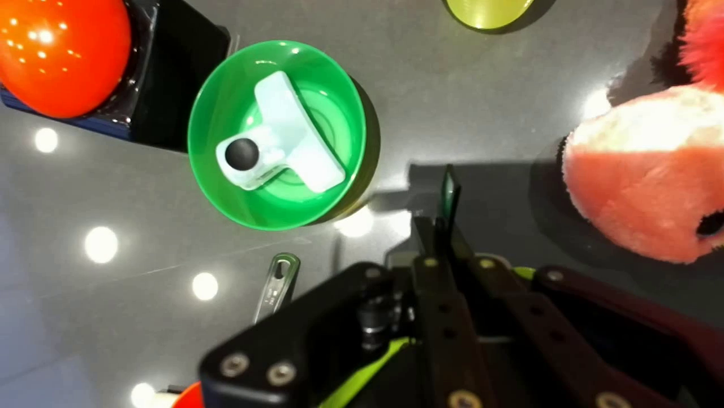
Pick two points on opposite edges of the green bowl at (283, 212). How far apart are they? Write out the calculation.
Physical size: about 13.2 cm
Edges: (188, 152), (376, 116)
Size in pixels = sqrt((376 - 188)^2 + (152 - 116)^2) = 191 px
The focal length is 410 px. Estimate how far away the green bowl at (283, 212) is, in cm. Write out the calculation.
Distance = focal length * physical size / size in pixels = 410 * 13.2 / 191 = 28.3 cm
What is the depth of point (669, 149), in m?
0.20
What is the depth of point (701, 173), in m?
0.19
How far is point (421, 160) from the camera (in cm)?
29.1
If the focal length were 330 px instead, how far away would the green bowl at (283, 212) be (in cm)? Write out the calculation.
Distance = focal length * physical size / size in pixels = 330 * 13.2 / 191 = 22.8 cm
